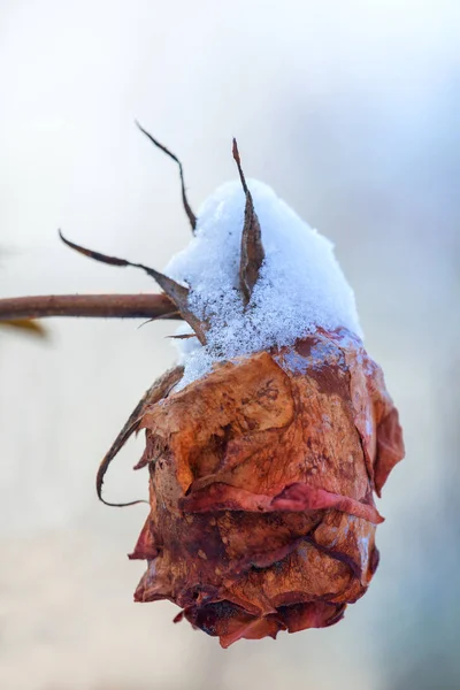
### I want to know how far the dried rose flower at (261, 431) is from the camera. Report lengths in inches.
5.2 in

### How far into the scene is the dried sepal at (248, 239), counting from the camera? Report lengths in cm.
14.5 cm

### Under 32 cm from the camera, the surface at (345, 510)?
yes

